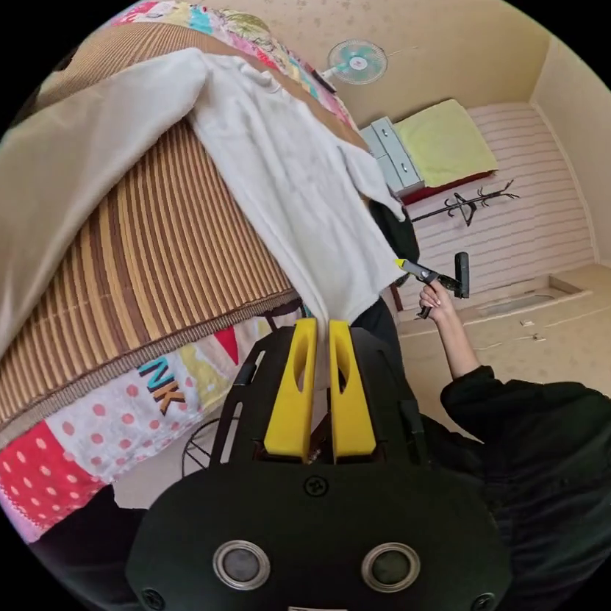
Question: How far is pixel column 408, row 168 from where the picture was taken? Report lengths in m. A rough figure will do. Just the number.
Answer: 1.8

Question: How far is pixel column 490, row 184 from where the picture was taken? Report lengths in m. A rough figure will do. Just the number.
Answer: 1.6

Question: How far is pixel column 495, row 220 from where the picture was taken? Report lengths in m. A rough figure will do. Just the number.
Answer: 1.7

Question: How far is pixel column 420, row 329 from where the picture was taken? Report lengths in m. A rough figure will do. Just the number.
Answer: 2.0

